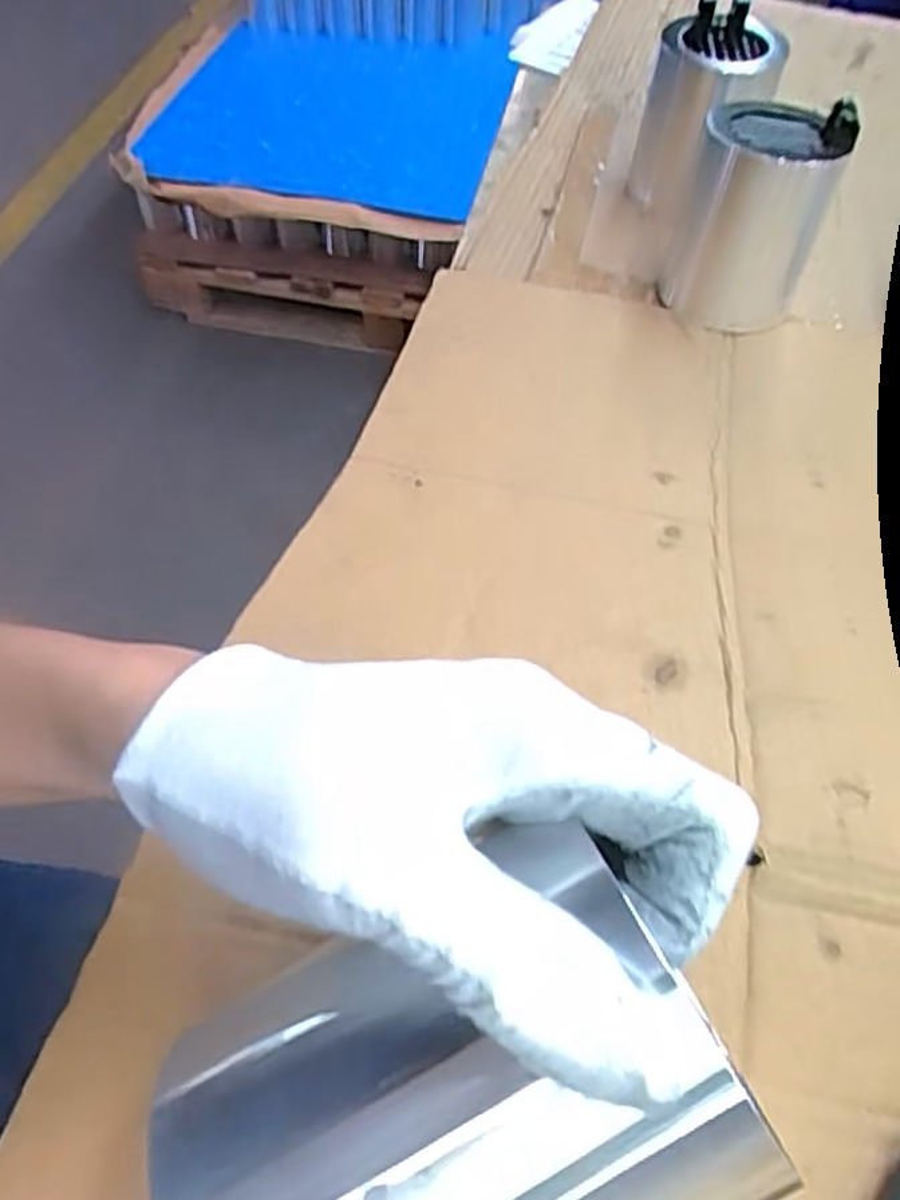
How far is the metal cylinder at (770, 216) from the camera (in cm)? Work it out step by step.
Endpoints: (789, 105), (722, 333)
True size ≈ 15.2 cm
Size in pixels = √((789 - 722)² + (333 - 105)²) = 238 px
Focal length ≈ 810 px
Depth = focal length × true size / size in pixels = 810 × 15.2 / 238 = 51.7 cm
